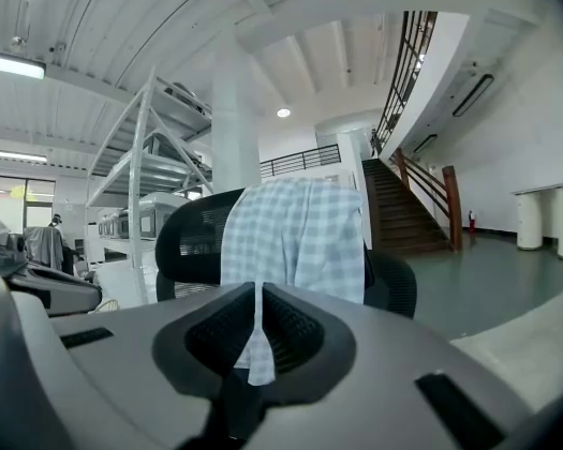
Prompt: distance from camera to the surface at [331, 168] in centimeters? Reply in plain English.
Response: Depth: 521 centimeters.

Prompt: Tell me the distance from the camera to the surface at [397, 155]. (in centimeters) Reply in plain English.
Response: I'd estimate 356 centimeters.

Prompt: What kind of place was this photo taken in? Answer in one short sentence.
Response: It was taken inside a large, high-ceilinged workspace with an upper level.

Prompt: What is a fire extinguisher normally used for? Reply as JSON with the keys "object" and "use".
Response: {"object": "fire extinguisher", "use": "putting out small fires"}

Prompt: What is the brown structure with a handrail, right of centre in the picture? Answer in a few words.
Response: A staircase

